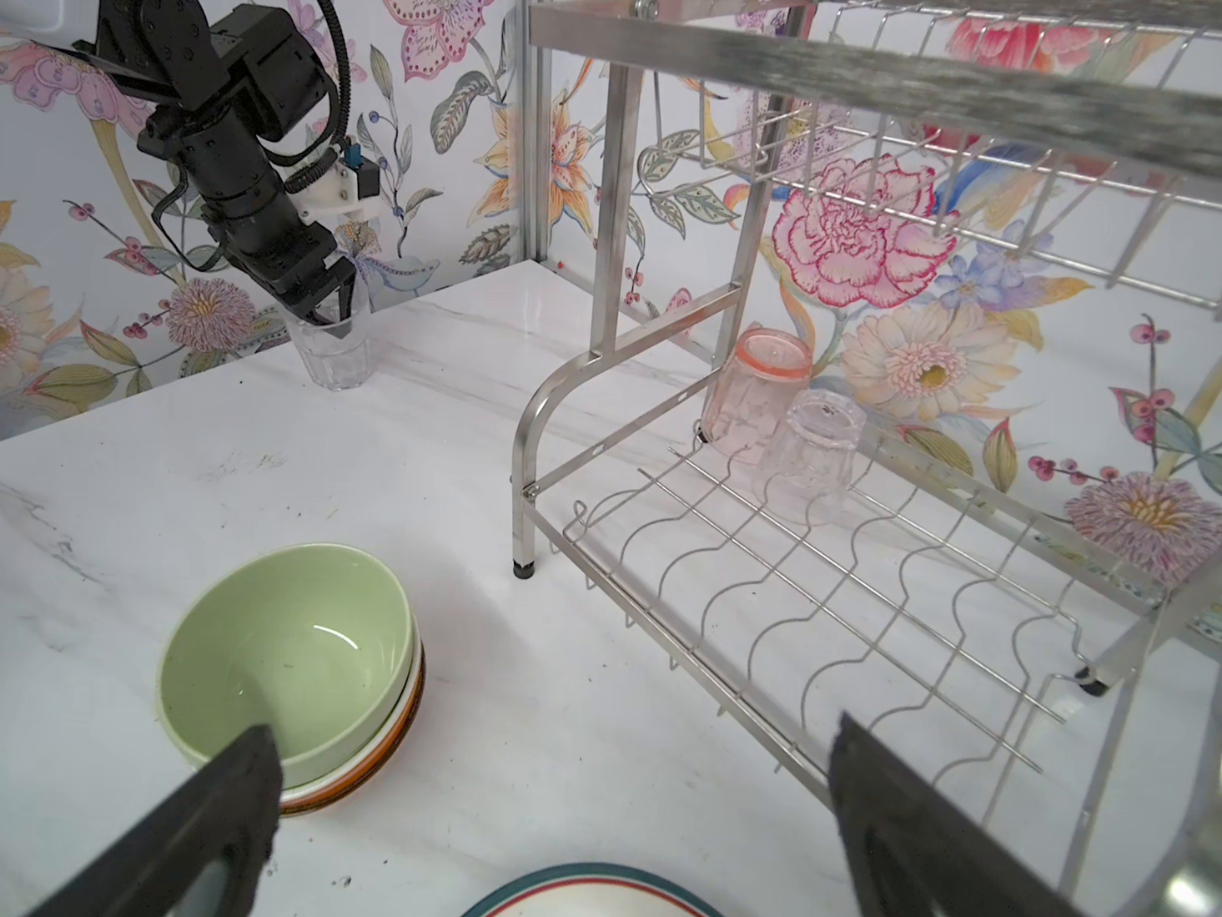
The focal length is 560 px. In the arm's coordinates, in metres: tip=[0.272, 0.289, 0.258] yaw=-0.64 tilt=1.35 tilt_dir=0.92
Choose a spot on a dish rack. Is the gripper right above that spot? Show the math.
Dish rack: at (808, 569)
Going straight down, the gripper lands: below the picture
Offset right in the picture ≈ 0.213 m
Offset up in the picture ≈ 0.231 m
Picture right, in the arm's axes = (cos(yaw), sin(yaw)) = (cos(-0.64), sin(-0.64)) = (0.802, -0.597)
Picture up, in the arm's axes = (-sin(yaw), cos(yaw)) = (0.597, 0.802)
Move = offset right × picture right + offset up × picture up = 0.213 × (0.802, -0.597) + 0.231 × (0.597, 0.802) = (0.309, 0.058) m
Goal = tip + move = (0.272, 0.289) + (0.309, 0.058) = (0.581, 0.347) m
Distance to move = √(0.309² + 0.058²) = 0.314 m
Lined up (within 0.02 m)? 0.314 ≥ 0.02, so no
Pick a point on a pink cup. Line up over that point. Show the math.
Pink cup: at (756, 396)
Going straight down, the gripper lands: below the picture
Offset right in the picture ≈ 0.162 m
Offset up in the picture ≈ 0.294 m
Picture right, in the arm's axes = (cos(yaw), sin(yaw)) = (cos(-0.64), sin(-0.64)) = (0.802, -0.597)
Picture up, in the arm's axes = (-sin(yaw), cos(yaw)) = (0.597, 0.802)
Move = offset right × picture right + offset up × picture up = 0.162 × (0.802, -0.597) + 0.294 × (0.597, 0.802) = (0.305, 0.139) m
Goal = tip + move = (0.272, 0.289) + (0.305, 0.139) = (0.577, 0.428) m
Distance to move = √(0.305² + 0.139²) = 0.335 m
Lined up before the move (within 0.02 m)? 0.335 ≥ 0.02, so no
